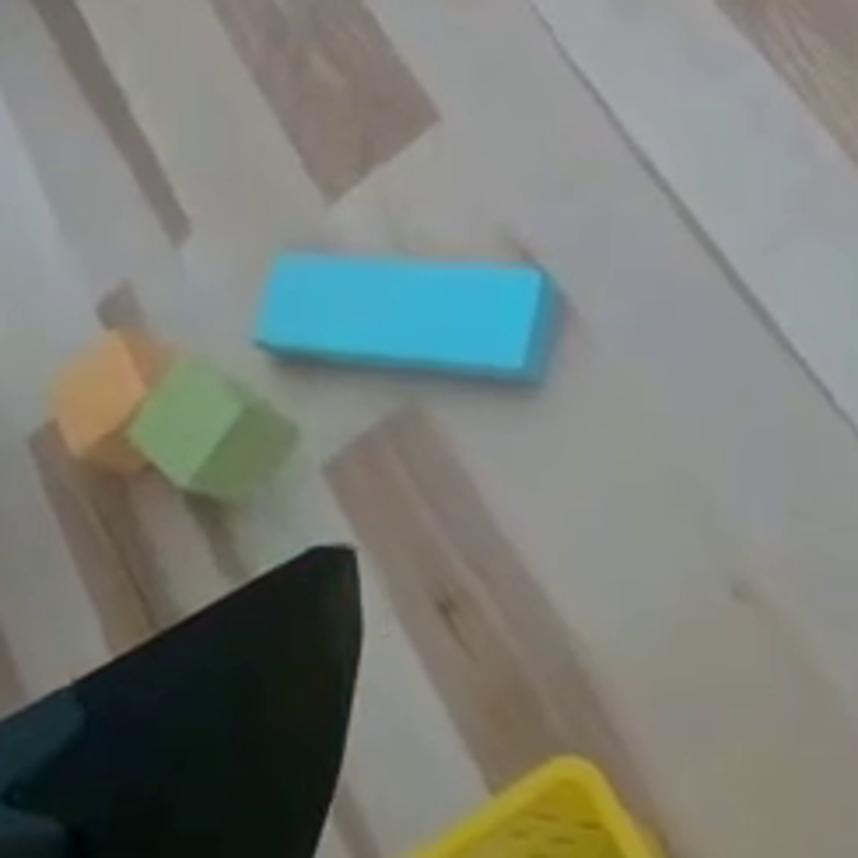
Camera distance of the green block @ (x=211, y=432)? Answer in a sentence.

The green block @ (x=211, y=432) lies at roughly 32.5 cm from the camera.

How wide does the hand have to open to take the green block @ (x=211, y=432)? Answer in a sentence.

The true width of the green block @ (x=211, y=432) is 4.3 cm.

